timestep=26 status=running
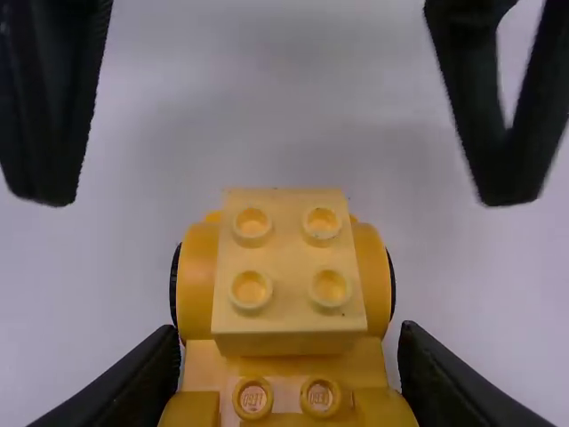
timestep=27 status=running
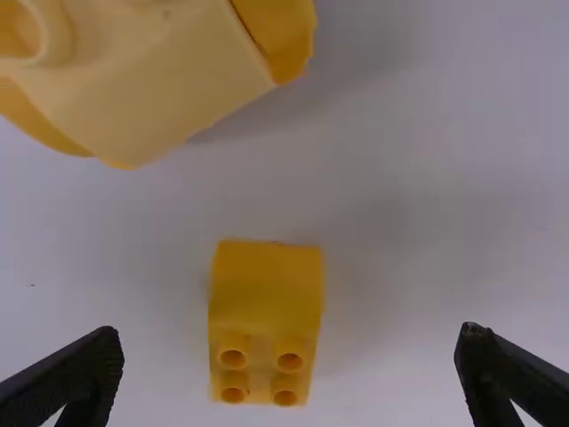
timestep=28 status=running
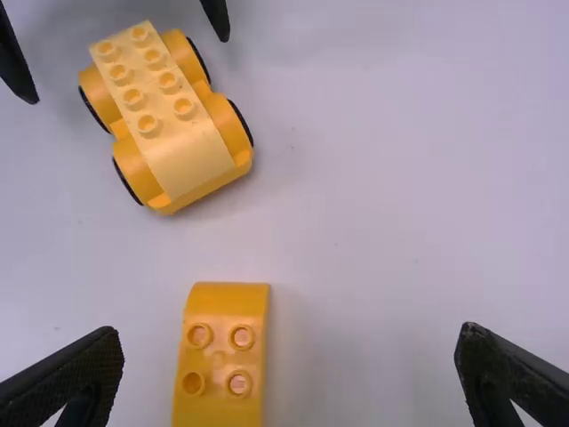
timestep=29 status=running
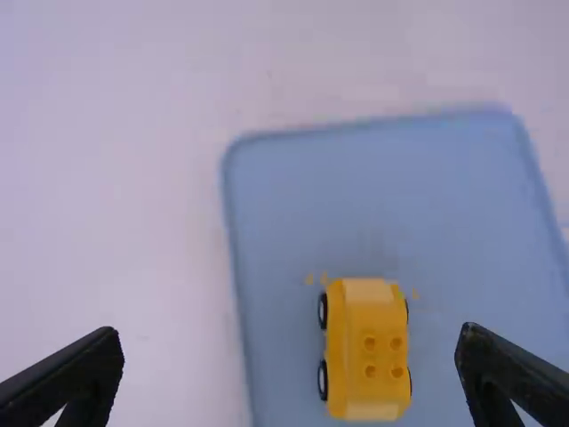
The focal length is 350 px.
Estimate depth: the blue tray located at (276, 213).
0.284 meters, roughly.
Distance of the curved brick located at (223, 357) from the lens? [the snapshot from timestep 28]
The depth is 0.125 meters.
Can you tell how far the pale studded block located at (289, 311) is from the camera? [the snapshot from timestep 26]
Roughly 0.073 meters.
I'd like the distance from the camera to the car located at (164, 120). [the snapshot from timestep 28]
Around 0.145 meters.
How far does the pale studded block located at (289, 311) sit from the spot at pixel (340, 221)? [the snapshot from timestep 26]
Straight line: 0.024 meters.
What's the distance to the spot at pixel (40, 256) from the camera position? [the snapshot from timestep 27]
0.107 meters, roughly.
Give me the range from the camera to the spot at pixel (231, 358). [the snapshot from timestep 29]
Approximately 0.262 meters.
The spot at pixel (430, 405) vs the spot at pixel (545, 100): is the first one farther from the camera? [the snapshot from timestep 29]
No.
